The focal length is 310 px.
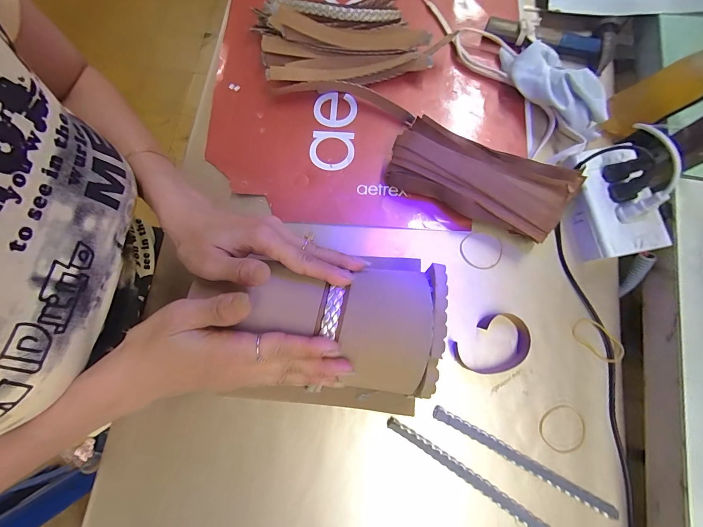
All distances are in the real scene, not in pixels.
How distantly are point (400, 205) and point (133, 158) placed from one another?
272mm

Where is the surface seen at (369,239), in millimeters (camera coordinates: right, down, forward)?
(22, -28, 365)

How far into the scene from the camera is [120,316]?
306 millimetres

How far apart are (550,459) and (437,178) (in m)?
0.31

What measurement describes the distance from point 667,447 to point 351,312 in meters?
0.35

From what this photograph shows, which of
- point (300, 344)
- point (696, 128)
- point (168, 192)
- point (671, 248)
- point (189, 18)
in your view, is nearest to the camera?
point (300, 344)

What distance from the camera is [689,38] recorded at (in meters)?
0.41

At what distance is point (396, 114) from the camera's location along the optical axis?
1.291ft

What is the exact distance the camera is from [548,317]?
34.3 cm

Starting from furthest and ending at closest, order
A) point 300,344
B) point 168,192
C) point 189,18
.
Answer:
point 189,18 > point 168,192 > point 300,344

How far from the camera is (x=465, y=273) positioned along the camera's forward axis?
0.36 m

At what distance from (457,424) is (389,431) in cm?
7.0

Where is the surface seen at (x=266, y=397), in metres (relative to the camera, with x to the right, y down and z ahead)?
(-0.088, 0.138, 0.319)

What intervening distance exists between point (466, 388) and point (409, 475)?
0.348 ft

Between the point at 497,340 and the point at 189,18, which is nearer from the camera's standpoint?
the point at 497,340

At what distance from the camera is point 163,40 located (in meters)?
1.42

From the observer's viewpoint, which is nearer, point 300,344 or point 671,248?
point 300,344

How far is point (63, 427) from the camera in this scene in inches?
8.58

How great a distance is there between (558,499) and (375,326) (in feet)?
0.88

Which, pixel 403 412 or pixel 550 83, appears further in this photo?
pixel 550 83

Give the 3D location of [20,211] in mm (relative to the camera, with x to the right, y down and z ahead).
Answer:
(-188, -30, 176)

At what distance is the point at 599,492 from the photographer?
307 mm

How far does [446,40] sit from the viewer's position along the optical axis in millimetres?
394
